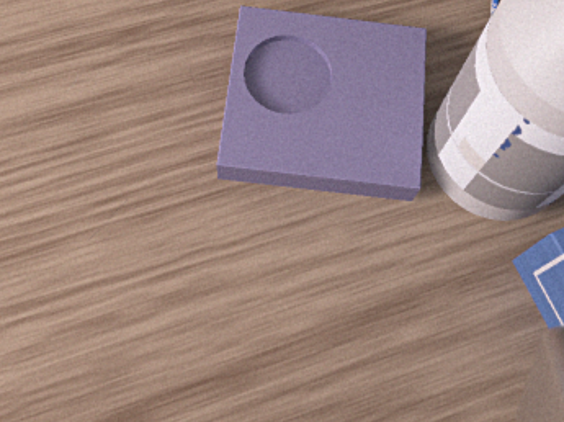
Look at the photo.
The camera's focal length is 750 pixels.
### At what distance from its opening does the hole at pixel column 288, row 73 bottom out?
around 4 millimeters

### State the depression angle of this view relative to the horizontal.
around 73 deg

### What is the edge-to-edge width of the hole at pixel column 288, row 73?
around 38 millimeters

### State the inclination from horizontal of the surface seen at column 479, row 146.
around 90 deg

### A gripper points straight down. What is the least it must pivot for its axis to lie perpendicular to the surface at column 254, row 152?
around 0 deg

